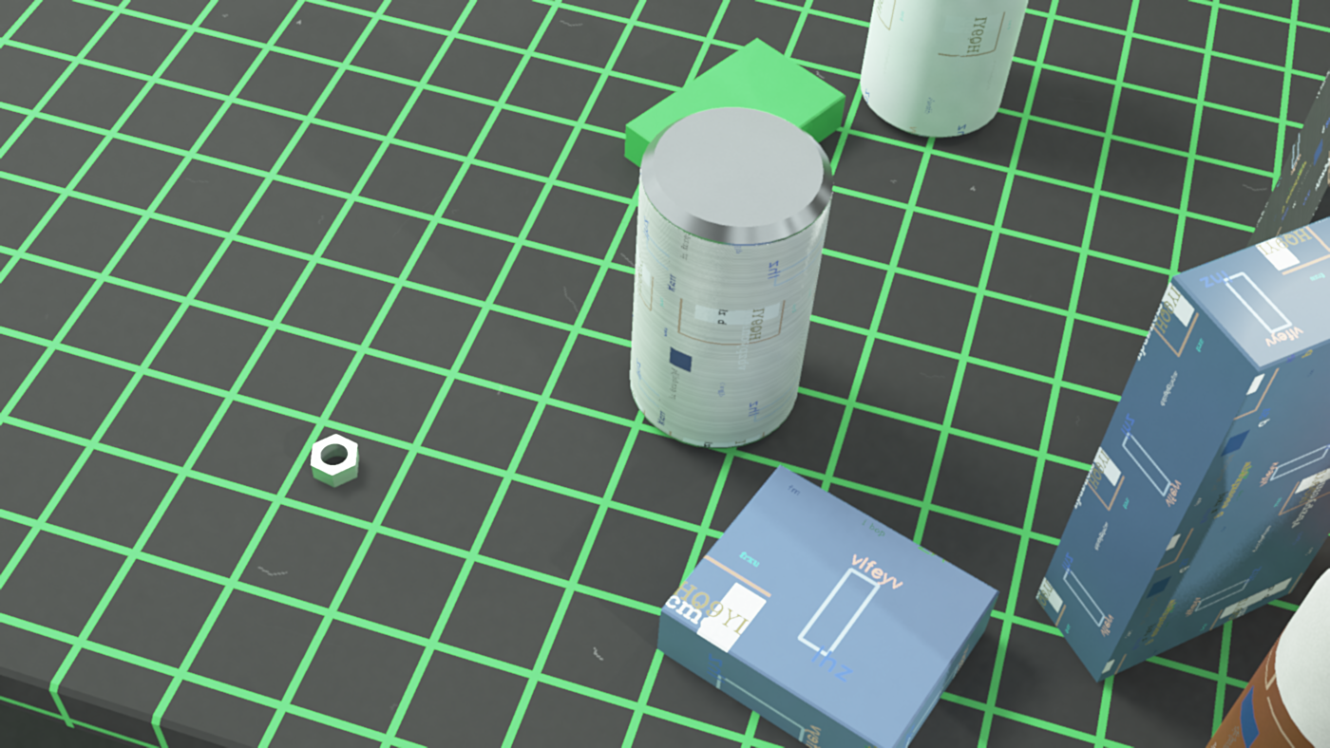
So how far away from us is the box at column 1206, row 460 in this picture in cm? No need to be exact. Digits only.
48

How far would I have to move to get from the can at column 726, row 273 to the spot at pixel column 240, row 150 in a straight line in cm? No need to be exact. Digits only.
28

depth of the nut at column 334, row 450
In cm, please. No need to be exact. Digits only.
63

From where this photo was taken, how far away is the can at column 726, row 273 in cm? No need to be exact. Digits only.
56

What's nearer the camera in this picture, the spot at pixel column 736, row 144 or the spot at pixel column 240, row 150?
spot at pixel column 736, row 144

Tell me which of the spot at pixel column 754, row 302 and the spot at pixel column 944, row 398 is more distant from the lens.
spot at pixel column 944, row 398

